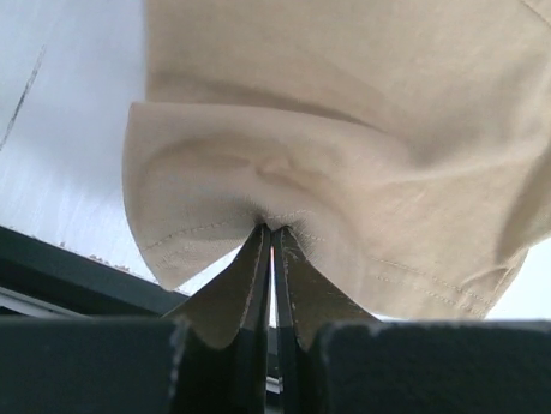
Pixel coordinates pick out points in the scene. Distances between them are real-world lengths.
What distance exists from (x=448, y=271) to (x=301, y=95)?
0.100m

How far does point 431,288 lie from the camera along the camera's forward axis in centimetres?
20.4

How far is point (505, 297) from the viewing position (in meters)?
0.211

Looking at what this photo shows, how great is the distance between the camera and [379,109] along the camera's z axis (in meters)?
0.174

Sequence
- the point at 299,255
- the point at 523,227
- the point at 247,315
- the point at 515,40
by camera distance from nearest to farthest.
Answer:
the point at 247,315 < the point at 299,255 < the point at 515,40 < the point at 523,227

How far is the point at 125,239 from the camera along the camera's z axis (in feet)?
0.581

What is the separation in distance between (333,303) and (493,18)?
13.3 centimetres

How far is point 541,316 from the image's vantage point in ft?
0.715

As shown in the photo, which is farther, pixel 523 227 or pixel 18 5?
pixel 523 227

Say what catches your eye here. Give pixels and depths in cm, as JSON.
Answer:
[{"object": "cloth", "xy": [371, 129], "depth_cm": 17.6}]

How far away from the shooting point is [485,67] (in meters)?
0.171

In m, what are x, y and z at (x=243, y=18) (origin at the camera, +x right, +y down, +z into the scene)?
(-0.011, -0.063, 0.155)

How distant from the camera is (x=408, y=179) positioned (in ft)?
0.599

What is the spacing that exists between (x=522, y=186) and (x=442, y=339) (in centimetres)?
18.5

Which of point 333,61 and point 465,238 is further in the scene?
point 465,238

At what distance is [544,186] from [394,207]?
0.063 m

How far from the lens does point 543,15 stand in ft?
0.544

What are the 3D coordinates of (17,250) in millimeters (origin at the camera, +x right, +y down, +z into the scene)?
(-98, 16, 176)
